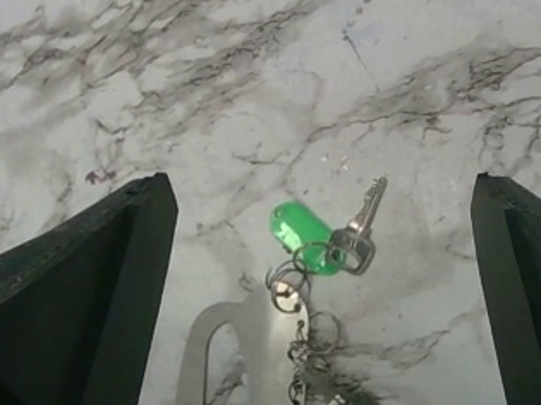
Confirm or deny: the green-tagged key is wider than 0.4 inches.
yes
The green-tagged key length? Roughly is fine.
around 2 inches
